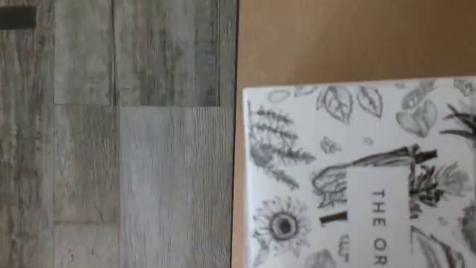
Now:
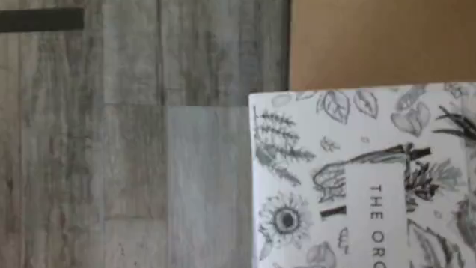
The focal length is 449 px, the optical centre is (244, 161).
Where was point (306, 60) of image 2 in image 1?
[253, 55]
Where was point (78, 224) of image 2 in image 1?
[27, 228]
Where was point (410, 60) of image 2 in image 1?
[360, 55]
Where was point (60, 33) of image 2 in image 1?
[11, 32]
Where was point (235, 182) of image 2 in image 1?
[191, 185]
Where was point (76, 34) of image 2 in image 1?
[27, 33]
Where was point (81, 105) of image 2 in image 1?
[31, 105]
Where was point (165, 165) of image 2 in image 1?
[117, 168]
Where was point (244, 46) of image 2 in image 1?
[200, 44]
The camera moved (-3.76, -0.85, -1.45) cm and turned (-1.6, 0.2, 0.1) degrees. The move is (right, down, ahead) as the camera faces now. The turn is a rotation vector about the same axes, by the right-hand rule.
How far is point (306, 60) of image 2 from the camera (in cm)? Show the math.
In image 1: (253, 55)
Lens distortion: small
With the camera's turn undone = (253, 55) rotated by (1.6, -0.2, -0.1) degrees = (251, 42)
Disparity in x = 251 − 306 = -55 px
Pixels from centre = 251 − 244 = 7 px
Depth = (focal length × move right − pixels from centre × move ahead) / disparity = (449 × (-3.76) − 7 × (-1.45)) / (-55) = (-1688.24 − (-10.15)) / (-55) = -1678.09 / (-55) = 30.5 cm
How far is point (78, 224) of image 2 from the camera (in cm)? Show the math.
In image 1: (27, 228)
Lens distortion: small
With the camera's turn undone = (27, 228) rotated by (1.6, -0.2, -0.1) degrees = (26, 216)
Disparity in x = 26 − 78 = -52 px
Pixels from centre = 26 − 244 = -218 px
Depth = (focal length × move right − pixels from centre × move ahead) / disparity = (449 × (-3.76) − (-218) × (-1.45)) / (-52) = (-1688.24 − 316.1) / (-52) = -2004.34 / (-52) = 38.5 cm
